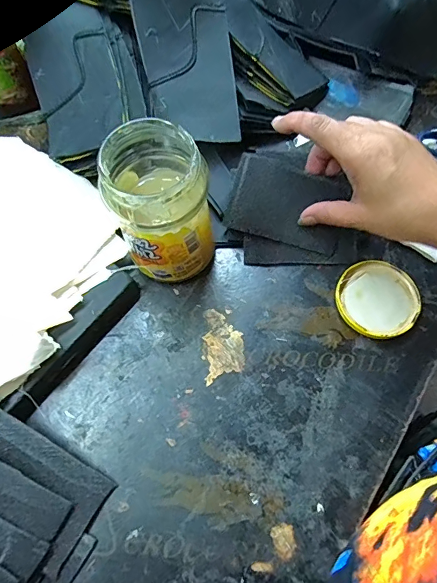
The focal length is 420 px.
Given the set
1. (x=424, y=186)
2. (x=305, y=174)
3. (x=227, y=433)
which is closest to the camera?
(x=424, y=186)

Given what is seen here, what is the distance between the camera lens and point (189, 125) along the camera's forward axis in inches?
15.84

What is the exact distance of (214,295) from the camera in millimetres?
385

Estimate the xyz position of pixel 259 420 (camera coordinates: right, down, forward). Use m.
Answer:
(0.034, 0.105, 0.339)

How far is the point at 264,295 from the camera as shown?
1.253 ft

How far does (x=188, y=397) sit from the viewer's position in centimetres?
34.8

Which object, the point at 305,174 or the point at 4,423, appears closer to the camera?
the point at 4,423

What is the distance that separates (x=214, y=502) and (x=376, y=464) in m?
0.128

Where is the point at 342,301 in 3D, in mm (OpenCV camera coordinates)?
(111, 10, 371)

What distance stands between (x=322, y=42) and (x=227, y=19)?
0.129 meters

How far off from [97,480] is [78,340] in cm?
11.3

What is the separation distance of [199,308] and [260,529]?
0.183 m

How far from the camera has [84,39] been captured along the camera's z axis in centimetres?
39.6

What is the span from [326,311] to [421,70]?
0.984 feet

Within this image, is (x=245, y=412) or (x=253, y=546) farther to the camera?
(x=245, y=412)

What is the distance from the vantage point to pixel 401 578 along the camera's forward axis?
0.761 ft

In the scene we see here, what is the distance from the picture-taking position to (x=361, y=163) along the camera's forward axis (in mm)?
308

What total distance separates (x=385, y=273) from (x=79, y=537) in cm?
33.1

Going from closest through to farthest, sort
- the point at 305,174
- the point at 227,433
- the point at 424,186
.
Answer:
the point at 424,186
the point at 227,433
the point at 305,174

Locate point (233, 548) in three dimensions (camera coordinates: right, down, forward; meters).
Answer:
(0.011, 0.188, 0.302)

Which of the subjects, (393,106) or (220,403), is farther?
(393,106)

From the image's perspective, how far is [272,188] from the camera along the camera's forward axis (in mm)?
381

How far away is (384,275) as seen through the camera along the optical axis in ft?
1.252
